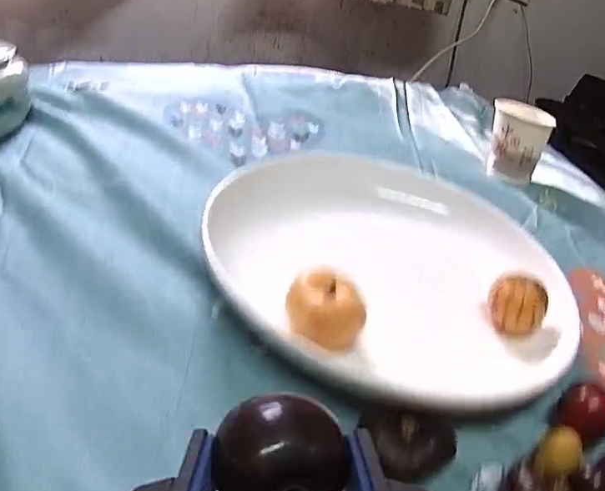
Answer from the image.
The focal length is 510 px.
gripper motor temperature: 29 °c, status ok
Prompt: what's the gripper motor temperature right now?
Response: the gripper motor is at 29 °c.

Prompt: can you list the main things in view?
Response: plate, paper cup, fruit, tablecloth, gripper

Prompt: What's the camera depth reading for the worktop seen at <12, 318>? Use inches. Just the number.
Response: 10.0

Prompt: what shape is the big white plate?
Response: it looks oval, with a raised rim.

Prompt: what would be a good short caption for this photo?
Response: gripper near a plate of fruit

